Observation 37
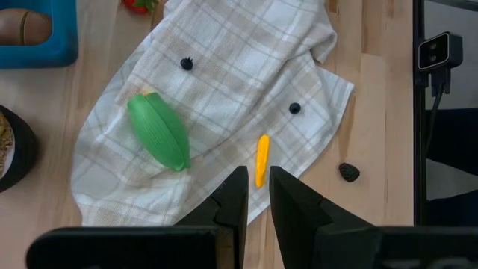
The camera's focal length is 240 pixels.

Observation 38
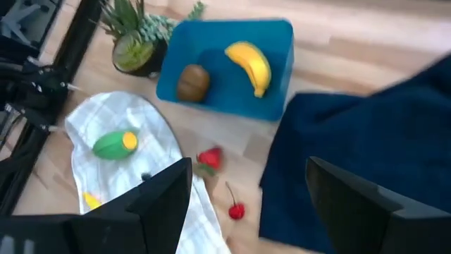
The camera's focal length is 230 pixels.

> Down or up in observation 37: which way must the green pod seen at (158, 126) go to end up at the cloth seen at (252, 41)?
up
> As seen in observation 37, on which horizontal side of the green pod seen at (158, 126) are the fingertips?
right
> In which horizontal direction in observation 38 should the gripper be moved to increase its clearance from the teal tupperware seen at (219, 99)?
right
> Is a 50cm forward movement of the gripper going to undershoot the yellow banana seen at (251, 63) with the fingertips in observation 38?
no
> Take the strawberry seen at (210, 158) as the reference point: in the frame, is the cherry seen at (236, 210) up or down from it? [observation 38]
down
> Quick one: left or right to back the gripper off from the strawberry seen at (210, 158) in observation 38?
right
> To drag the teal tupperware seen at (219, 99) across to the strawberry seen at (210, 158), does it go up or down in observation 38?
down
